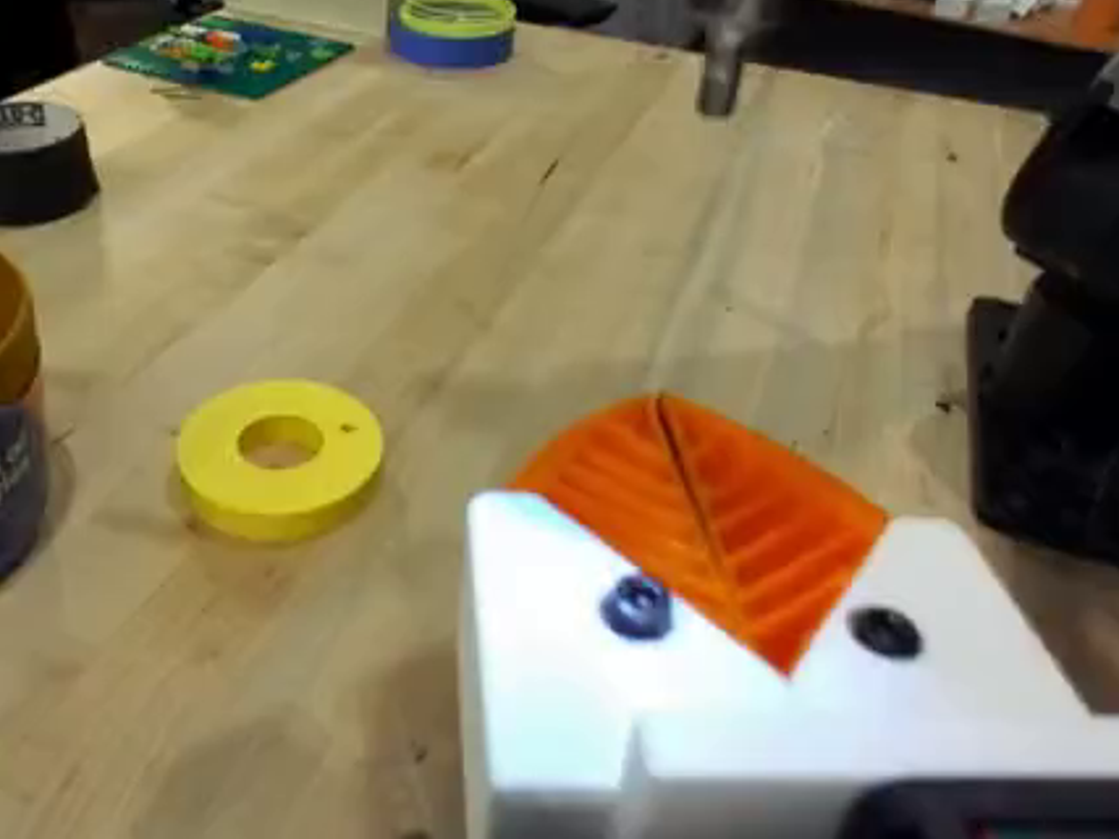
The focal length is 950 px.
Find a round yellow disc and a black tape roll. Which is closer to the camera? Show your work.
Round yellow disc: at (271, 499), depth ~ 38.4 cm
Black tape roll: at (17, 142), depth ~ 58.7 cm
Compare the depths: 38.4 < 58.7
Closer: round yellow disc
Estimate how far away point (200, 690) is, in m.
0.328
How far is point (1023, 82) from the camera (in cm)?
147.8
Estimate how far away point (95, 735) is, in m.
0.314
